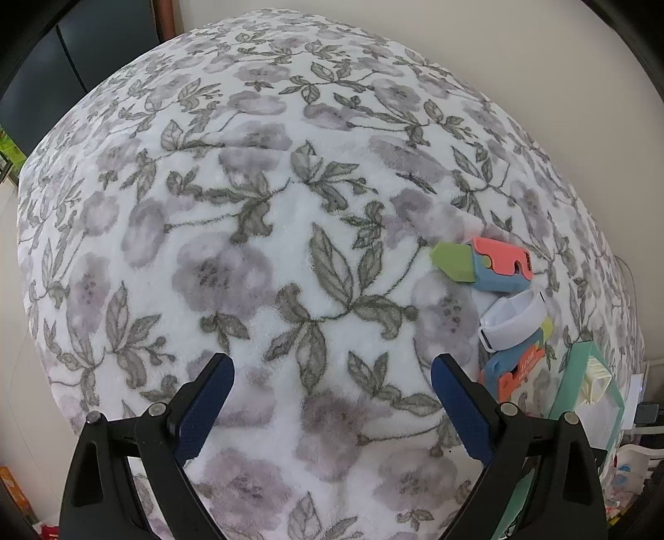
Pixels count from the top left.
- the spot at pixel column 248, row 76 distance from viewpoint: 22.4cm.
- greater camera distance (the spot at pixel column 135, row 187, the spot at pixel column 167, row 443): The spot at pixel column 135, row 187.
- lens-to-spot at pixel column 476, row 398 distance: 7.6cm.
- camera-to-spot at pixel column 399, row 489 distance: 13.9cm.
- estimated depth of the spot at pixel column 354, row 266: 17.6cm.
